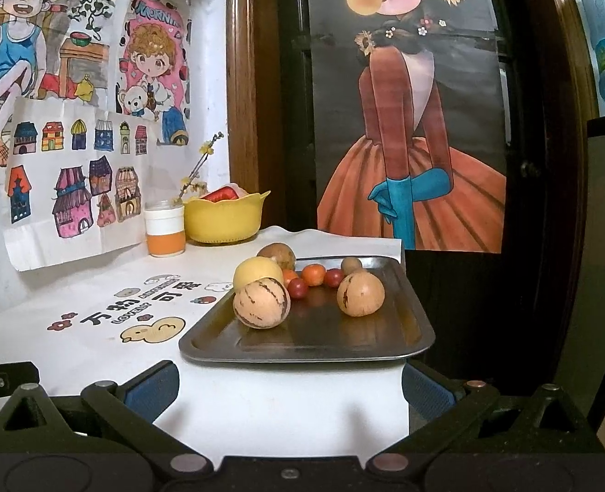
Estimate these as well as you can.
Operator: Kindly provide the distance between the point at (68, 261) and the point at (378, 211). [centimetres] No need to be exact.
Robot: About 84 cm.
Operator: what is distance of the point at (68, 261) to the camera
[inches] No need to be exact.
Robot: Somewhere near 18 in.
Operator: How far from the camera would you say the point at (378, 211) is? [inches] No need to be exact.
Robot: The point at (378, 211) sits about 41 in away.
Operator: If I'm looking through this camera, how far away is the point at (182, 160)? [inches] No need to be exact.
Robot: It's roughly 31 in from the lens.
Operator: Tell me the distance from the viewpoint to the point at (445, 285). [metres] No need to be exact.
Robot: Depth: 1.03 m.
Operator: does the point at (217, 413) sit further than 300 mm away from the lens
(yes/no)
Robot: No
